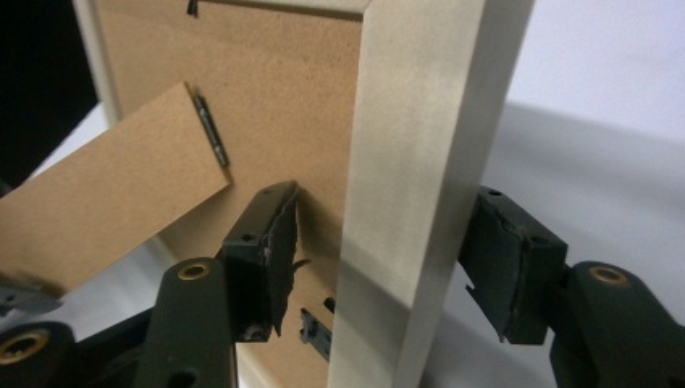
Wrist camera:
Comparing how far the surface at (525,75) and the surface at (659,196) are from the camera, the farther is the surface at (525,75).
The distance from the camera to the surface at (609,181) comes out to 16.5 cm.
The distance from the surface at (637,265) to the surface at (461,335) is 7.8 cm.
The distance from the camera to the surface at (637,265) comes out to 14.5 cm.
